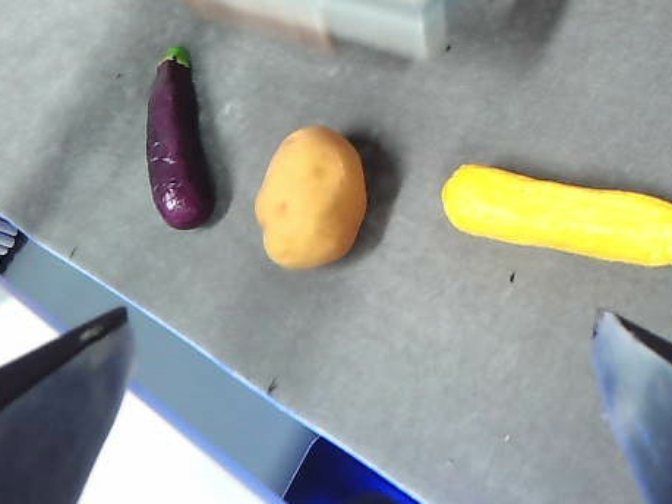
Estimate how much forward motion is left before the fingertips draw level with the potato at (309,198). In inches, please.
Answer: approximately 9.3 inches
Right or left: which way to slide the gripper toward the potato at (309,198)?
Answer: left
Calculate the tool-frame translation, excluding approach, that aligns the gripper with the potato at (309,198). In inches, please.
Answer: left 1.3 inches / down 2.6 inches
